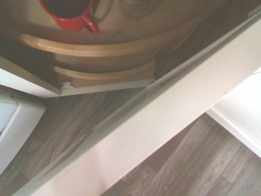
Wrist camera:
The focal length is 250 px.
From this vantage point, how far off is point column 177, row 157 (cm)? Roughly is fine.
92 cm

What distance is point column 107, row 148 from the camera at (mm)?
111 mm

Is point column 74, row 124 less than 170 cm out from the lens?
yes

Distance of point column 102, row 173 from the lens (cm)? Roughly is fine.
11 cm

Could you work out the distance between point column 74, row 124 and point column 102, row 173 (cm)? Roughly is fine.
81 cm

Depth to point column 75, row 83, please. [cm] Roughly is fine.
80 cm

